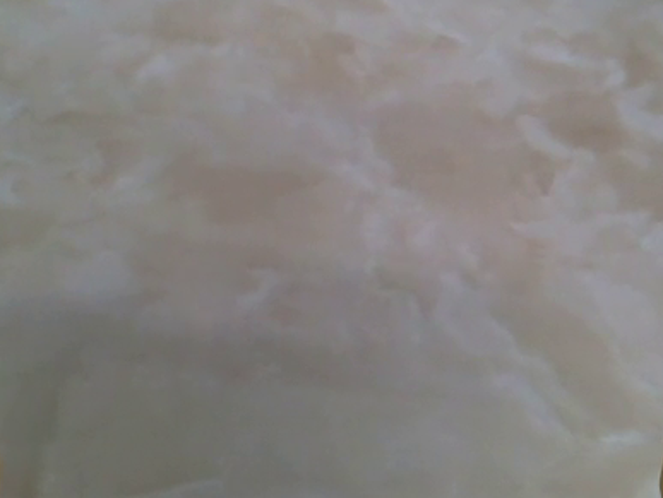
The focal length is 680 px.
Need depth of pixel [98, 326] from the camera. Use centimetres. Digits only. 19.9
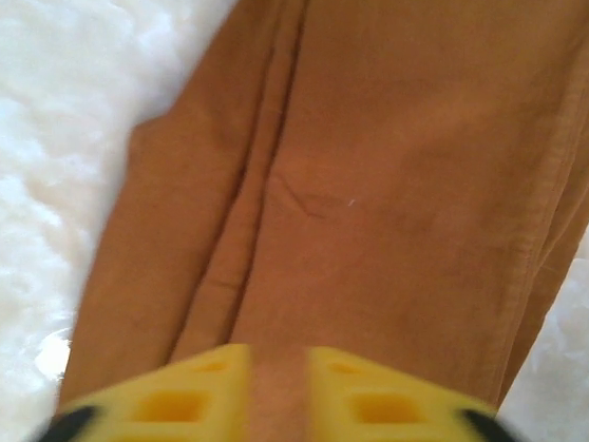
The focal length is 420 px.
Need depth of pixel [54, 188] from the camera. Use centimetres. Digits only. 20.3
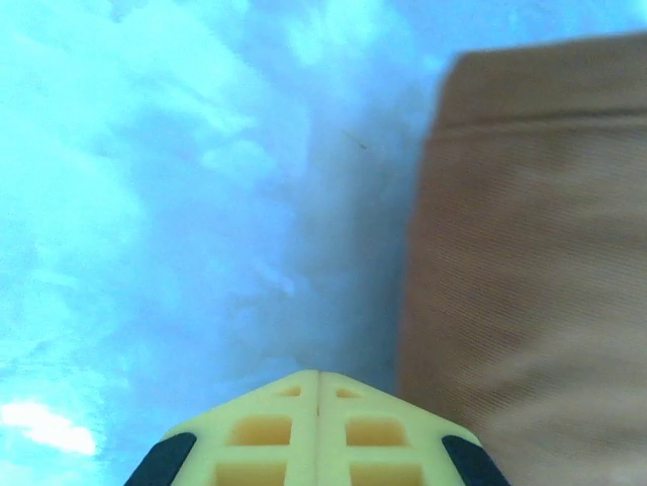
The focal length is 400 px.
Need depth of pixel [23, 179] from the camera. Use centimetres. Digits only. 9.9
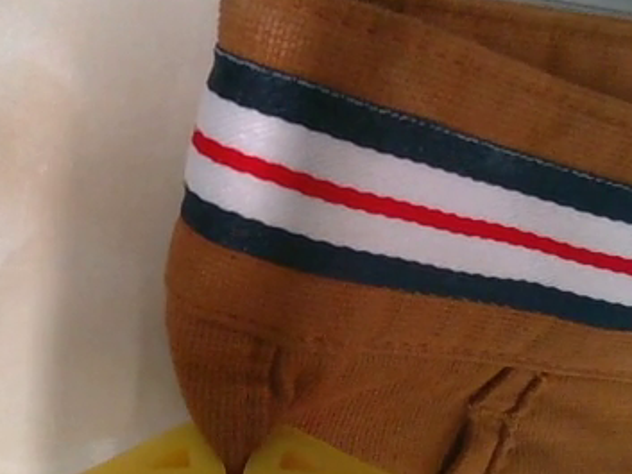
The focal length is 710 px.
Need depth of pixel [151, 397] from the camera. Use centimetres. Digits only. 10.0
